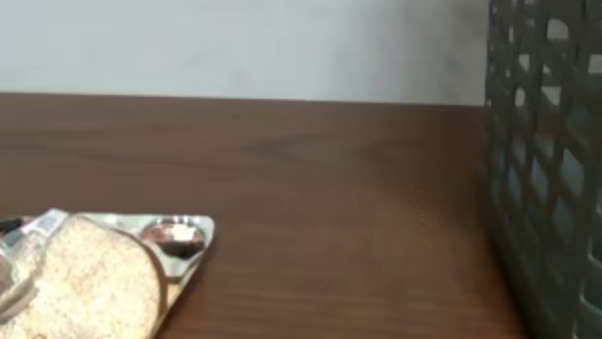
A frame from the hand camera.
Question: What depth would a depth sensor at the camera report for the point at (x=241, y=71)? Measure in centimeters. Digits only.
Answer: 60.8

Question: Range to the point at (x=390, y=220)? Measure in centimeters. Digits only.
Answer: 44.7

Question: Find the depth of the point at (x=532, y=269). Measure in centimeters. Digits only.
Answer: 33.2

Question: the depth at the point at (x=548, y=122)? Measure in centimeters. Digits only.
Answer: 29.7

Question: The point at (x=394, y=156) — depth? Measure in centimeters. Digits only.
Answer: 53.0

